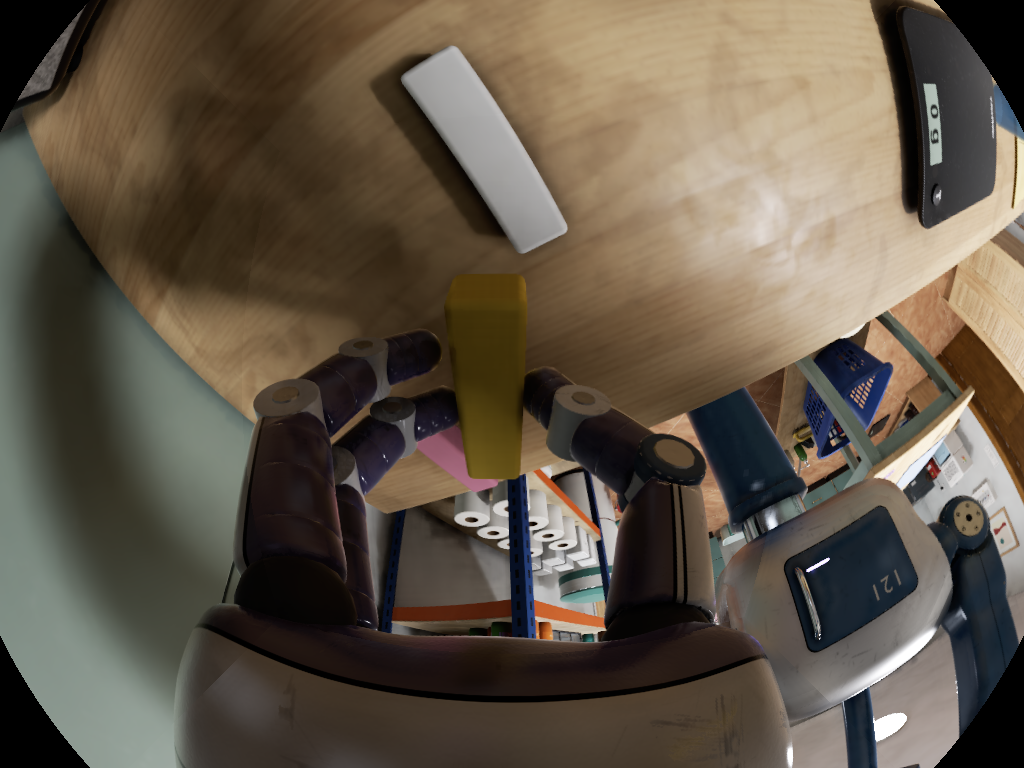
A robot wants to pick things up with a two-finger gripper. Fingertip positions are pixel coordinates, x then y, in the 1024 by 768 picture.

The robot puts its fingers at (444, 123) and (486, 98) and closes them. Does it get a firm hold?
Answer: No

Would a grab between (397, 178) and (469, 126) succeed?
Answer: No

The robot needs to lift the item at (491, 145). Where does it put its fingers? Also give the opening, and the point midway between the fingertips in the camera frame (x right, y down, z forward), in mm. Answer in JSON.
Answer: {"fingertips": [[442, 176], [540, 122]], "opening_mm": 47, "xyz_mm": [-9, -96, 118]}

